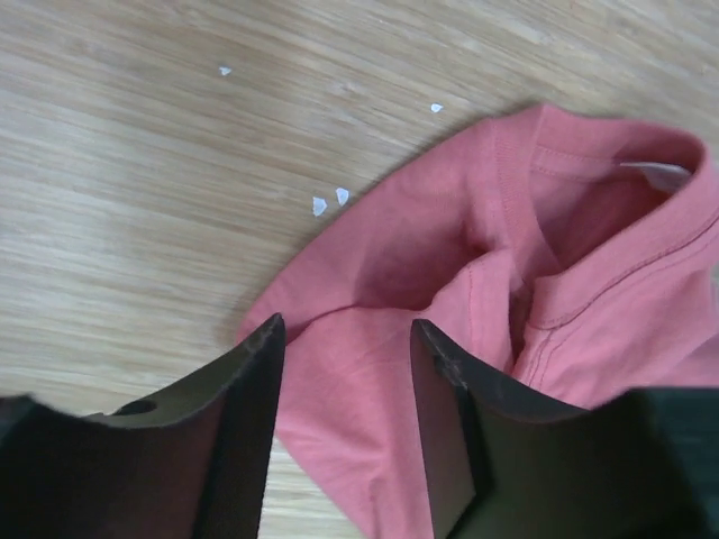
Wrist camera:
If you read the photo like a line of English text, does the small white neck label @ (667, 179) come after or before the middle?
after
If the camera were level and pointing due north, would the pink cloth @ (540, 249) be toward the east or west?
east
